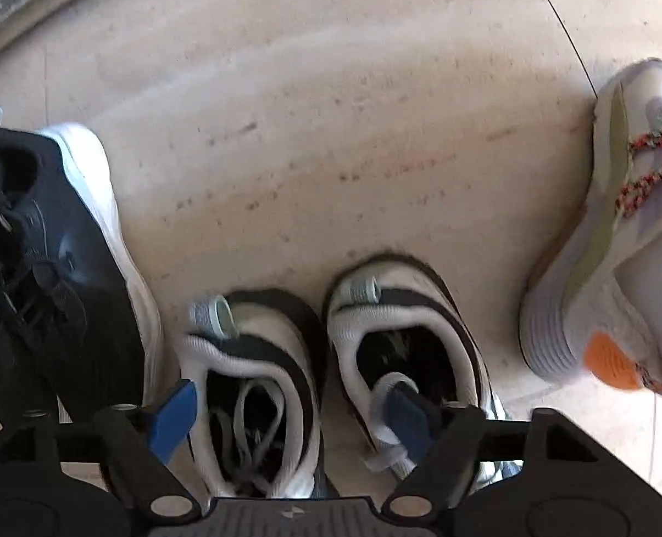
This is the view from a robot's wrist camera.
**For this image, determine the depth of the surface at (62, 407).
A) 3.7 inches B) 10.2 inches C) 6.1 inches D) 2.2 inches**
B

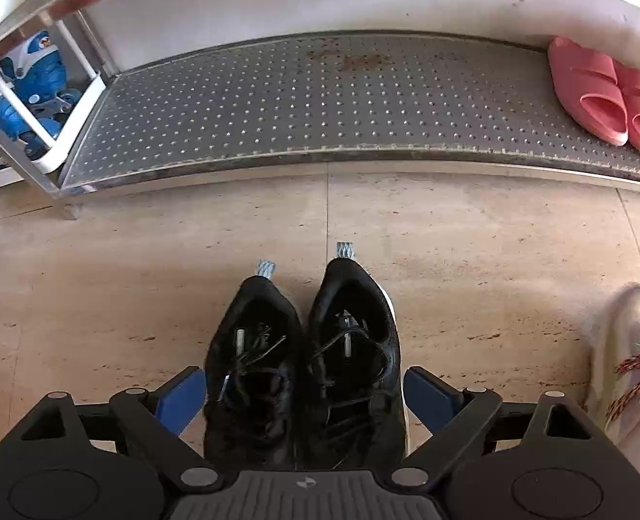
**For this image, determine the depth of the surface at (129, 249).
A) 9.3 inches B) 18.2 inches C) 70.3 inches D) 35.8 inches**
B

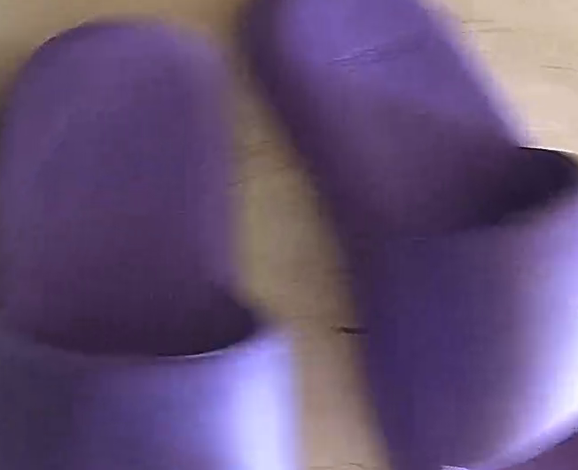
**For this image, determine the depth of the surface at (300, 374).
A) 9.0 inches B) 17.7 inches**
A

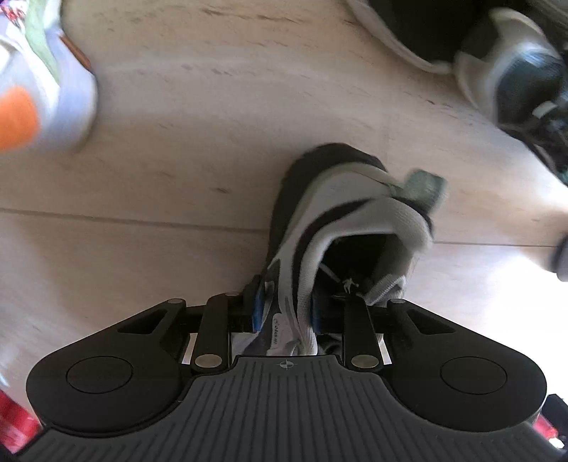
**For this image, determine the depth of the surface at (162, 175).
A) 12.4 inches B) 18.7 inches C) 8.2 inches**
C

